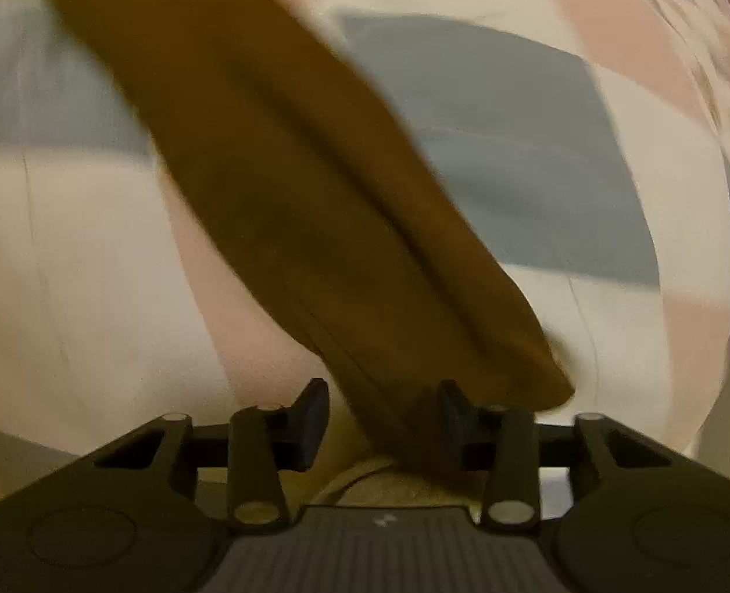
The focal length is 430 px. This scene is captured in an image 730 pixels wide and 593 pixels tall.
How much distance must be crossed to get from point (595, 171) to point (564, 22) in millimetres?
87

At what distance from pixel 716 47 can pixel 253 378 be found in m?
0.576

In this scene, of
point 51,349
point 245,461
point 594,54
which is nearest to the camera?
point 245,461

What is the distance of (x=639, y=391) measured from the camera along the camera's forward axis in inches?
8.40

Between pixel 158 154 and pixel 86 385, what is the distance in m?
0.096

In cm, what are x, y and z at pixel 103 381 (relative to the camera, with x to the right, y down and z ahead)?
(-10.0, 3.3, 14.3)

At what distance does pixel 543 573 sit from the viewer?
0.144 ft

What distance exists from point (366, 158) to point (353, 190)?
1.4cm

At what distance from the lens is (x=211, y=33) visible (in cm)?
15.8

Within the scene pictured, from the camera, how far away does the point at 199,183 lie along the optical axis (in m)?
0.158

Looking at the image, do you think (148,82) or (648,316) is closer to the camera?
(148,82)

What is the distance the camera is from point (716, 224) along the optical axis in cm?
21.1

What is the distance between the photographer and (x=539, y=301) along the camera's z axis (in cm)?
19.7

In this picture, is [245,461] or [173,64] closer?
[245,461]

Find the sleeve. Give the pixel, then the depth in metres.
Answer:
(289,175), 0.163 metres

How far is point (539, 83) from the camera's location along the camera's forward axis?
0.612 feet

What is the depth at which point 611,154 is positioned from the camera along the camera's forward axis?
192 mm

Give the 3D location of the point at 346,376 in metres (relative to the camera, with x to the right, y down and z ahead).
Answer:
(-0.007, 0.031, 0.164)
